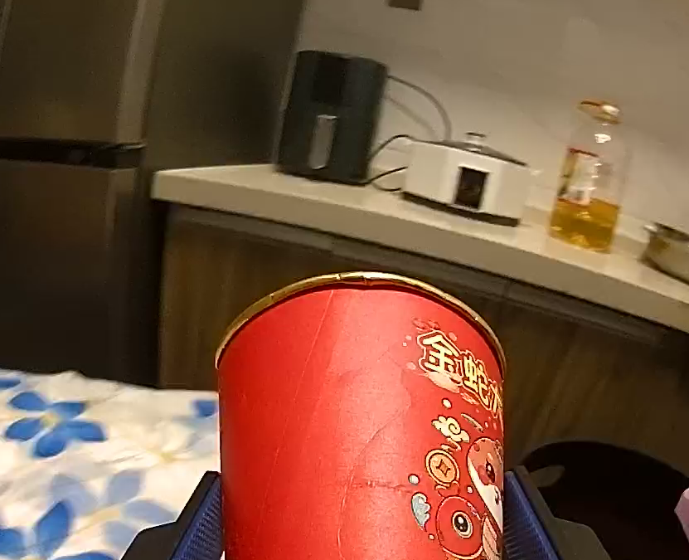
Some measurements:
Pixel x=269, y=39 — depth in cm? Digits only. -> 114.8
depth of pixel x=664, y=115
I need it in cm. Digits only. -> 111.2
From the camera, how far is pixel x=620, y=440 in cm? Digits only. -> 77.9
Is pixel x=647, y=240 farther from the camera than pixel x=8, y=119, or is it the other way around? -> pixel x=647, y=240
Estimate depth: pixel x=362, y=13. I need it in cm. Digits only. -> 125.4
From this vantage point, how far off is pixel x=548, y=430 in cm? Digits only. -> 81.1
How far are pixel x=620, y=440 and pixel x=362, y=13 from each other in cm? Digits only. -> 120.9
